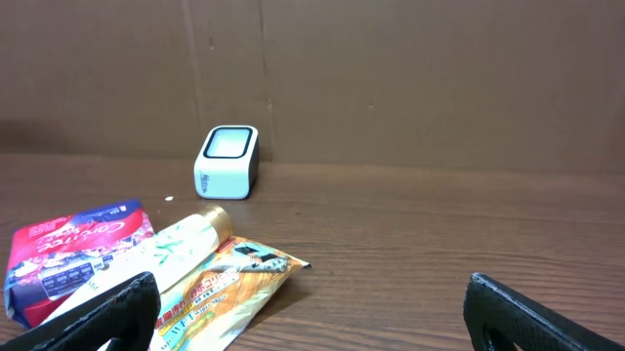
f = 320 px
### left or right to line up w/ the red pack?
My answer: left.

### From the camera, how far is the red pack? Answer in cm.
Roughly 32 cm from the viewpoint.

